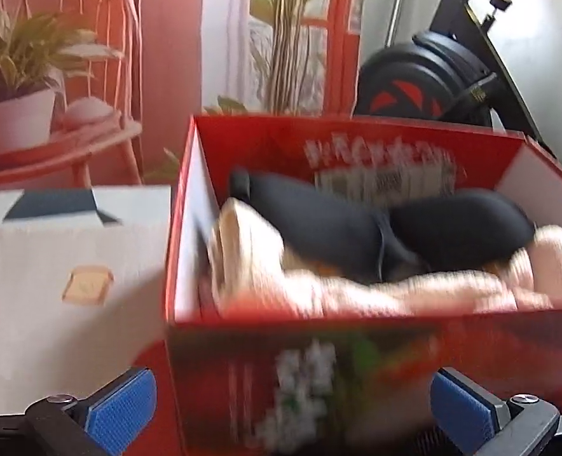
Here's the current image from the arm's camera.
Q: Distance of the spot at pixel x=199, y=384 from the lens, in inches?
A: Around 8 in
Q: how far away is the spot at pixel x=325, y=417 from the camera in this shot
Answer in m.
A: Around 0.23 m
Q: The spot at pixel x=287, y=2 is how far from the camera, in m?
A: Around 0.84 m
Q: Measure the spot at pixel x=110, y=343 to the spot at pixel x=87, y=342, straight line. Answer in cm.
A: Around 2 cm
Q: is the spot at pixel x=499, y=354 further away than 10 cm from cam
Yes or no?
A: Yes
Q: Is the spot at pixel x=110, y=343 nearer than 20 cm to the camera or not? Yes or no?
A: No
